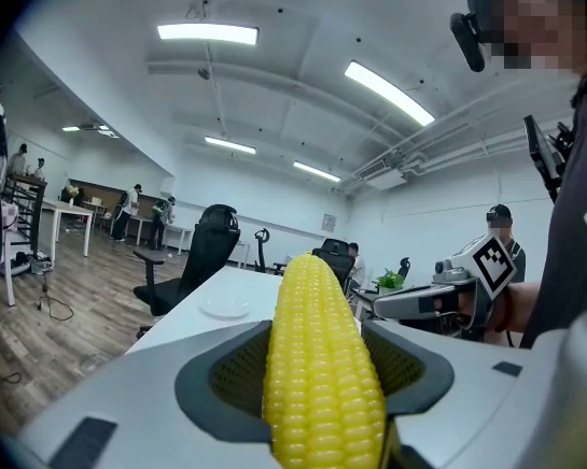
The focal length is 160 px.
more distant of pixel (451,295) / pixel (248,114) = pixel (248,114)
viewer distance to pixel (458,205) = 1.85 metres
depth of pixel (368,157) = 3.49 metres
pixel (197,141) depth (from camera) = 4.12 metres
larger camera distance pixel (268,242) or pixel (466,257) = pixel (268,242)
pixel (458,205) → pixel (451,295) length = 3.04 metres
